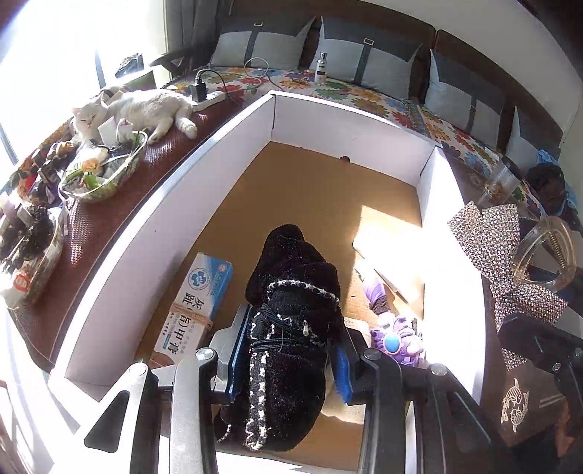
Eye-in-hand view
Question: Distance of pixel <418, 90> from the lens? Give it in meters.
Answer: 0.977 m

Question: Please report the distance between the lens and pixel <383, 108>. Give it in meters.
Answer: 0.809 m

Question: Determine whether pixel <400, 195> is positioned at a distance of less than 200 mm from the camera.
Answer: nope

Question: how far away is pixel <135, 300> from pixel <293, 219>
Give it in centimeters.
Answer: 19.7 cm

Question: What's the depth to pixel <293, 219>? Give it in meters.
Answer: 0.281 m

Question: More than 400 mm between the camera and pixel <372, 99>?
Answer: yep

